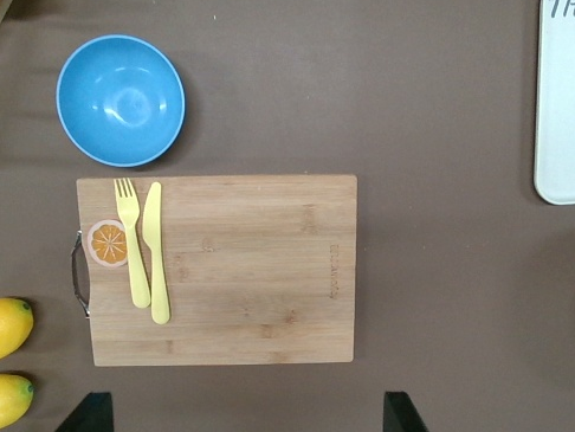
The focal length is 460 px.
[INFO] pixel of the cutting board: x=252, y=282
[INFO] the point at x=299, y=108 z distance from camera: 54.1 centimetres.
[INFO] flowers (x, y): Not in the image.
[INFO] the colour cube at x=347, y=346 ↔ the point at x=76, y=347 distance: Can't see any colour cube.
